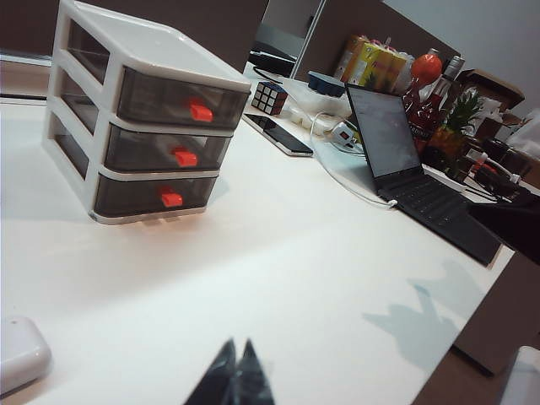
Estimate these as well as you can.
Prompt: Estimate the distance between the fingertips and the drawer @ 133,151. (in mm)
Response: Roughly 282 mm.

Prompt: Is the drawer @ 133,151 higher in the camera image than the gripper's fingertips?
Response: Yes.

